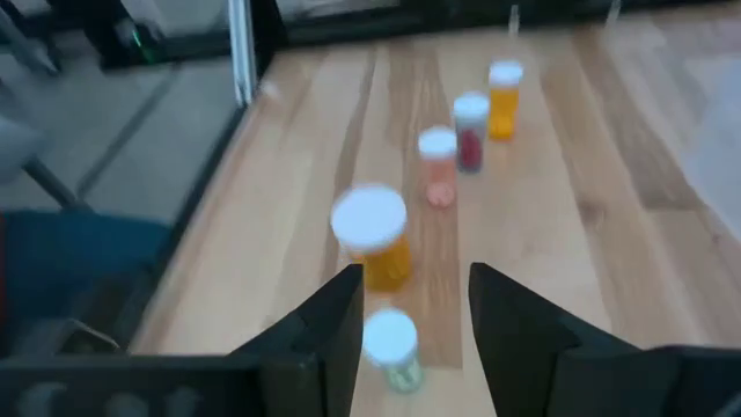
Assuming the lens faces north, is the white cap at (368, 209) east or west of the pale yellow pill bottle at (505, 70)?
west
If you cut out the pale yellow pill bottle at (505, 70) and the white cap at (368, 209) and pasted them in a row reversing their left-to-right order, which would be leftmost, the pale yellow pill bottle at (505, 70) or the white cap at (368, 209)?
the pale yellow pill bottle
